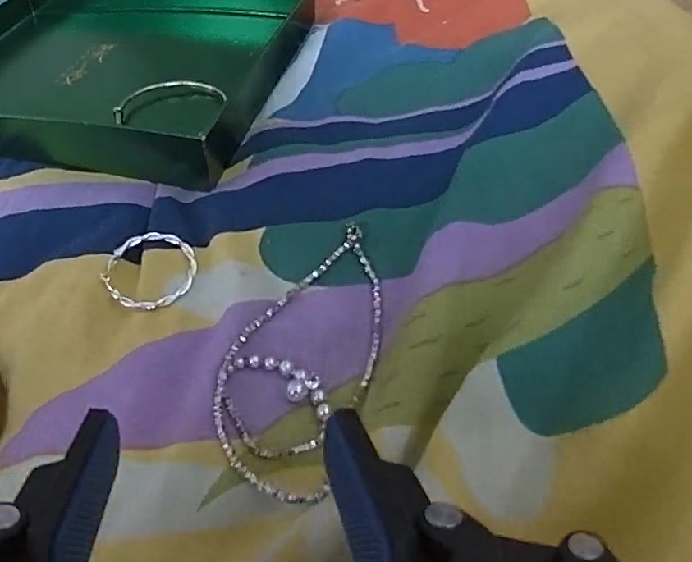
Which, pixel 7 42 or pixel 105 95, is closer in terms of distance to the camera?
pixel 105 95

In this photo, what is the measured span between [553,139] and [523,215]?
0.141 ft

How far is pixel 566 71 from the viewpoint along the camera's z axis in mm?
224

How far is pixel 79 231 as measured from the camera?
0.712 feet

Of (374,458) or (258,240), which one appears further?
(258,240)

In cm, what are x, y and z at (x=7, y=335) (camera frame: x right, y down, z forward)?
(-14.3, 2.4, 17.9)

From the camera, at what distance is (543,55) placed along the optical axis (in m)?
0.236

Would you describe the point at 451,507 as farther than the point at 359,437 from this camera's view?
No

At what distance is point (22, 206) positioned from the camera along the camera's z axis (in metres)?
0.226

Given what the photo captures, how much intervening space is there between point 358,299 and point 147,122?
6.79 inches

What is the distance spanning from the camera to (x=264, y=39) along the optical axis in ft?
1.135

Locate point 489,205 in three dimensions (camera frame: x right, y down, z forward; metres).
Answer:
(0.060, -0.030, 0.201)

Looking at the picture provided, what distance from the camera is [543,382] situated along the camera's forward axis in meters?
0.146

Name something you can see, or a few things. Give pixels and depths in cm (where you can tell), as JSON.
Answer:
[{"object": "twisted silver bracelet", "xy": [149, 271]}, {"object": "crystal necklace", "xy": [295, 381]}, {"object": "silver bangle", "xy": [170, 93]}, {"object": "green tray", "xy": [32, 139], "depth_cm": 23.5}]

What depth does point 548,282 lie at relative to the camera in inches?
6.42

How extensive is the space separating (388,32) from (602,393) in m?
0.270

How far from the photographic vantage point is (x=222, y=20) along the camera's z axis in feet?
1.203

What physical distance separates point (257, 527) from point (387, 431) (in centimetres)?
5.0
